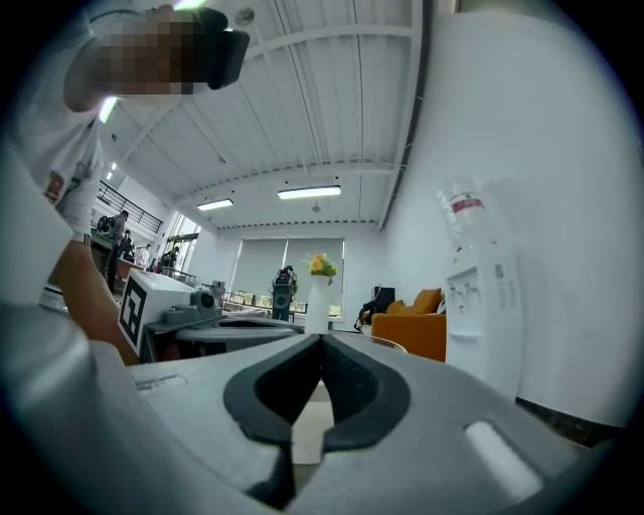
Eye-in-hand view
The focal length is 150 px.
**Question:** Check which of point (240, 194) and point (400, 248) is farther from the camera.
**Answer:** point (240, 194)

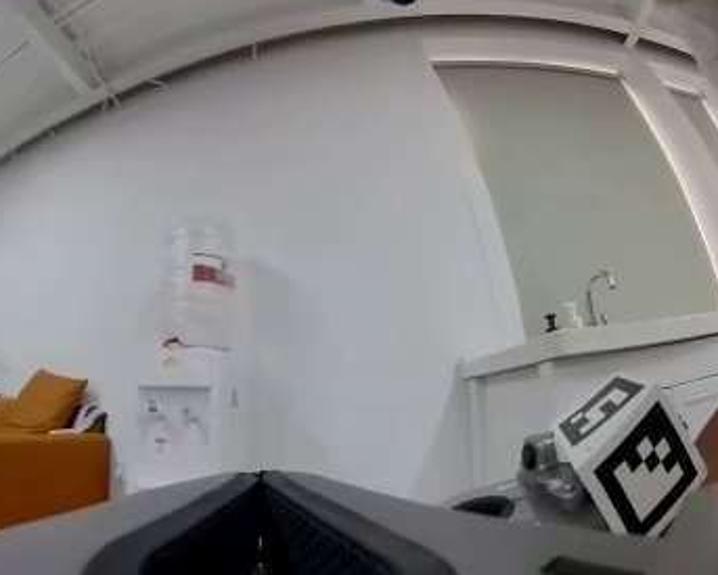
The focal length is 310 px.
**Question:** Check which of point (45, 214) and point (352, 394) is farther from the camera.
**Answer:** point (45, 214)

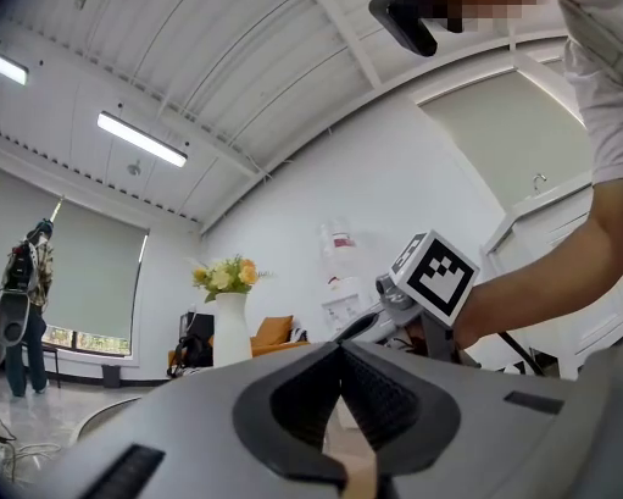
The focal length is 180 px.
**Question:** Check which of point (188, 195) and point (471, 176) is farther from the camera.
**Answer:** point (188, 195)

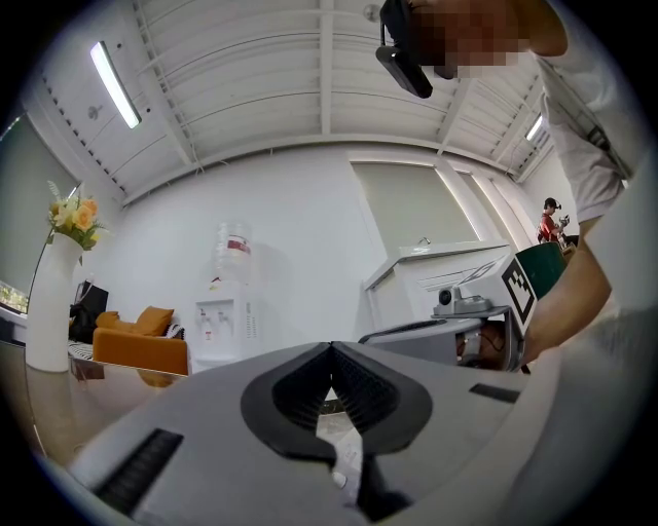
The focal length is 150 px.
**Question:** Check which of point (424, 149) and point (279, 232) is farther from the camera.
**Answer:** point (424, 149)

